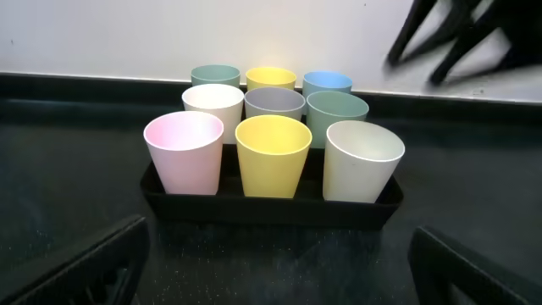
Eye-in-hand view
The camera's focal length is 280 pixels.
Query: What's nearer the camera in this picture, the spot at pixel (51, 102) or the spot at pixel (349, 233)?
Result: the spot at pixel (349, 233)
Query: How far off is the spot at pixel (389, 136) from whoever took this picture?
Result: 28.2 centimeters
Query: Tell me the distance from the viewpoint to the spot at pixel (24, 47).
Result: 47.8 centimeters
